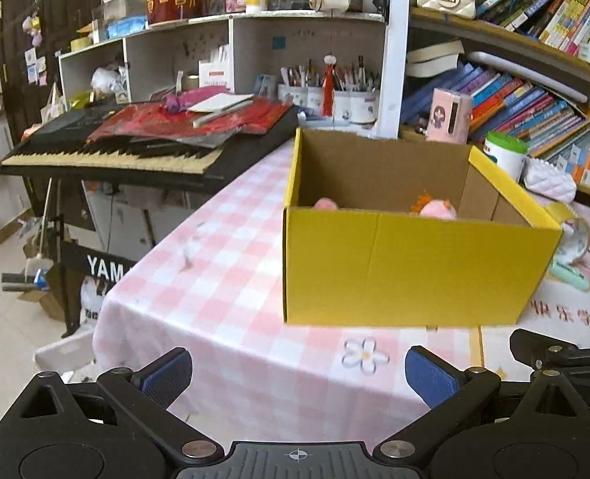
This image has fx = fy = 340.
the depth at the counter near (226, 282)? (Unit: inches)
13.1
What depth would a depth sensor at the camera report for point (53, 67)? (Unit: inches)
48.7
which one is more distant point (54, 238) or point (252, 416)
point (54, 238)
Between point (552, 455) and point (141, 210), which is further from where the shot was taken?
point (141, 210)
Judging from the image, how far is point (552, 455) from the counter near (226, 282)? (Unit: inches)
12.4
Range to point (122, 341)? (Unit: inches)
13.3
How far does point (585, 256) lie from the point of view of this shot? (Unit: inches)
15.5
